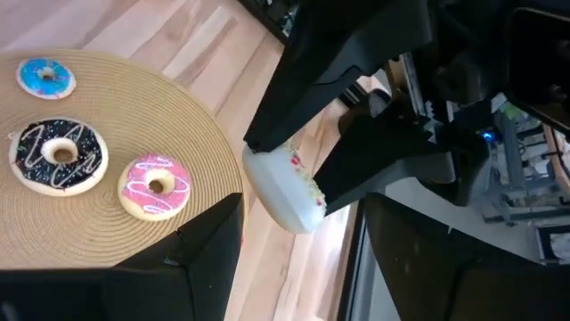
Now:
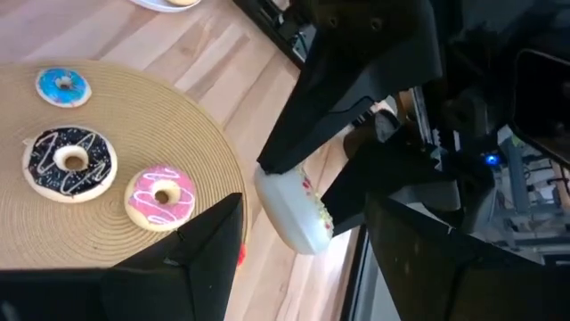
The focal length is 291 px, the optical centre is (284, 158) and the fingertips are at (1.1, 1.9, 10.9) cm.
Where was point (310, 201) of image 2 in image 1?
[299, 178]
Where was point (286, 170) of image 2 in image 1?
[274, 148]
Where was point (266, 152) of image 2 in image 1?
[252, 130]
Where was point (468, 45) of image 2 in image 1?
[460, 7]
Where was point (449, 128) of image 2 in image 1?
[441, 99]
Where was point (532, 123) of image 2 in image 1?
[527, 88]
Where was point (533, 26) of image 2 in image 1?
out of view
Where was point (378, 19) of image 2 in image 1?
out of view
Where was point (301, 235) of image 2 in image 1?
[293, 215]
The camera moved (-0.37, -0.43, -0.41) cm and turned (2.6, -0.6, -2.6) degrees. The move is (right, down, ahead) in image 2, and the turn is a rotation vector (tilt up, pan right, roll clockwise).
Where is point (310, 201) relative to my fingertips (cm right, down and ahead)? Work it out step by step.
Same point in image 1: (299, 178)
Lens distortion: small
Without the rotation = (299, 178) rotated by (-2.6, 0.6, 2.6) degrees = (301, 192)
Parallax in x = 301 - 310 = -9 px, too small to triangulate
Depth ≈ 11.3 cm
Right of the camera = (x - centre x) · depth / focal length = (310 - 284) · 11.3 / 291 = 1.0 cm
Down from the camera = (y - centre y) · depth / focal length = (201 - 158) · 11.3 / 291 = 1.7 cm
Offset = (right, down, depth) - fingertips = (1.0, 1.7, 11.3) - (1.1, 1.9, 10.9) = (-0.1, -0.2, 0.4) cm
Would closing now pinch that exact spot? yes
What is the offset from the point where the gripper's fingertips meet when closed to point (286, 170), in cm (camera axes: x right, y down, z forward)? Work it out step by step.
Same point in image 1: (274, 148)
Lens distortion: small
Without the rotation = (274, 148) rotated by (-2.6, 0.6, 2.6) degrees = (277, 161)
Parallax in x = 277 - 286 = -9 px, too small to triangulate
Depth ≈ 11.4 cm
Right of the camera = (x - centre x) · depth / focal length = (286 - 284) · 11.4 / 291 = 0.1 cm
Down from the camera = (y - centre y) · depth / focal length = (170 - 158) · 11.4 / 291 = 0.5 cm
Offset = (right, down, depth) - fingertips = (0.1, 0.5, 11.4) - (1.1, 1.9, 10.9) = (-1.0, -1.4, 0.5) cm
Would closing now pinch that exact spot? maybe
